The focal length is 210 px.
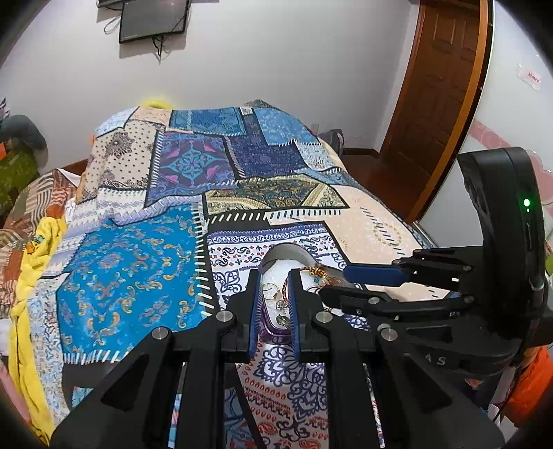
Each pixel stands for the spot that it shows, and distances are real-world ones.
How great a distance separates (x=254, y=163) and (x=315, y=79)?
1.235 meters

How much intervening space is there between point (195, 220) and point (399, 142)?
203.4 centimetres

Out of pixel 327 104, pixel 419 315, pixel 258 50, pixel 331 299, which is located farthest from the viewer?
pixel 327 104

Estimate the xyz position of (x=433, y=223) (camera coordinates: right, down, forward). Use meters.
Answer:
(0.928, 0.005, 1.009)

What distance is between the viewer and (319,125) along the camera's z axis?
1618 mm

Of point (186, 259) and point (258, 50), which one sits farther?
point (258, 50)

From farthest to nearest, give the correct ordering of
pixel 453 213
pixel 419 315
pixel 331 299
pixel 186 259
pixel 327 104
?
pixel 327 104
pixel 453 213
pixel 186 259
pixel 331 299
pixel 419 315

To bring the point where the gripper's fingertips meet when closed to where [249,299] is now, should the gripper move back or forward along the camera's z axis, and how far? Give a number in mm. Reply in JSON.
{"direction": "back", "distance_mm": 40}

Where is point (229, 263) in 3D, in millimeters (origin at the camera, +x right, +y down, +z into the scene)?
(-52, 45, 226)

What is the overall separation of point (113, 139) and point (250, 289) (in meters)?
0.556

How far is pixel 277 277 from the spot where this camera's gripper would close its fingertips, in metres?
0.073

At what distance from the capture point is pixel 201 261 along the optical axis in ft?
0.711

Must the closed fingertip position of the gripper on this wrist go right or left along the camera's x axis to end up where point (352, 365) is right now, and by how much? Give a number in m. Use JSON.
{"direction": "right", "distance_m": 0.024}

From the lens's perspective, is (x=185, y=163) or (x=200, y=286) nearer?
(x=200, y=286)

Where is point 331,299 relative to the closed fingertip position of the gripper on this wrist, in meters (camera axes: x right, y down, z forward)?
(0.039, 0.020, 0.010)

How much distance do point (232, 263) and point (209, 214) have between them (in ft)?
0.285

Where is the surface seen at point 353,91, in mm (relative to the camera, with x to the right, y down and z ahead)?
(646, -1105, 1461)

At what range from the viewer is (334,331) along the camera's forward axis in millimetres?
69

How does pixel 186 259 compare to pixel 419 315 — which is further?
pixel 186 259

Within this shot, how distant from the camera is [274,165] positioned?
0.536 meters

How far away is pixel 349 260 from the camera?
0.860ft

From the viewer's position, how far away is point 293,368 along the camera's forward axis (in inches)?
5.93

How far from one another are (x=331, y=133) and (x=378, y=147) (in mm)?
821

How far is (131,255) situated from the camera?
211mm

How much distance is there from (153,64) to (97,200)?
107.1cm

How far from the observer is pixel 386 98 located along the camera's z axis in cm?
160.7

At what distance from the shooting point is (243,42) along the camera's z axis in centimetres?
93.9
